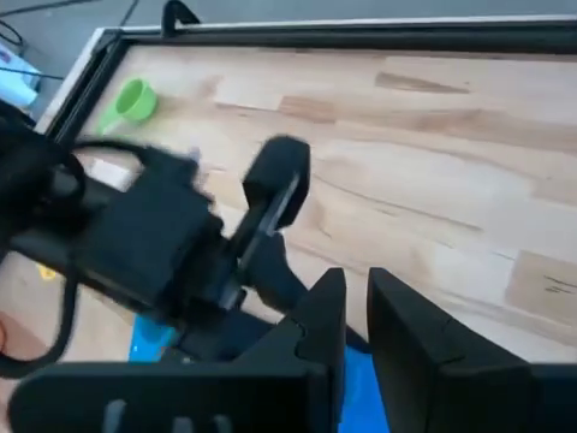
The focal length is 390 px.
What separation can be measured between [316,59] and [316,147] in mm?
133

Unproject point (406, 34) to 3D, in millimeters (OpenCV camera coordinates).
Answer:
(128, -196, 411)

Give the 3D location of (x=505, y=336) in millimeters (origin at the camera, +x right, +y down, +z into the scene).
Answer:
(158, 87, 271)

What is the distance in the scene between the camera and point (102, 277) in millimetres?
168

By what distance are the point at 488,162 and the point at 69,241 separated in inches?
12.37

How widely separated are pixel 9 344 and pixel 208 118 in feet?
1.44

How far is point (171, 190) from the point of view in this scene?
17.8cm

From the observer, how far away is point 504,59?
355 millimetres

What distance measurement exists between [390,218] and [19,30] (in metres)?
5.26

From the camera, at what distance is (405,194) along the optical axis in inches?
14.02

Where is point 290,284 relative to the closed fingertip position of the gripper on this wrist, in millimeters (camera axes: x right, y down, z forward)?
(-18, 18, 109)

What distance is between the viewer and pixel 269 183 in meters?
0.22

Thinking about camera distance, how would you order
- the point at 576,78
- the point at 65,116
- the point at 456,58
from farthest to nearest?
the point at 65,116
the point at 456,58
the point at 576,78

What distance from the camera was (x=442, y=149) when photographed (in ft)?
1.16

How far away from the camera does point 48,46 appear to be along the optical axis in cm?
368.4

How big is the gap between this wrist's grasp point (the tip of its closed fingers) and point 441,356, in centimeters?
4.9

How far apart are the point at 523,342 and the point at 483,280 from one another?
0.168 ft

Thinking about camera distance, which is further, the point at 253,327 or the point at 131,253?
the point at 253,327

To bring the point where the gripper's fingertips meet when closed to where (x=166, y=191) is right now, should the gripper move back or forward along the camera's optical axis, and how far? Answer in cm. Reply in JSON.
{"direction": "forward", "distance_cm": 6.9}

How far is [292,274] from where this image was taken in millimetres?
221

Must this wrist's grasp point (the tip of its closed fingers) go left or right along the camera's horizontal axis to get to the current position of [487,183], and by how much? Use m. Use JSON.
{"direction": "right", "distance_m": 0.150}

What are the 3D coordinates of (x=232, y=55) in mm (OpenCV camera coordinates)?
(-82, -239, 589)

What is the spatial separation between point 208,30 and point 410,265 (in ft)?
1.67

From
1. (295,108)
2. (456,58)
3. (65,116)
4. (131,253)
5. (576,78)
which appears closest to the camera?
(131,253)

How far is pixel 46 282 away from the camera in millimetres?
612

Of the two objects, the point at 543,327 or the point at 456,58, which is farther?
the point at 456,58
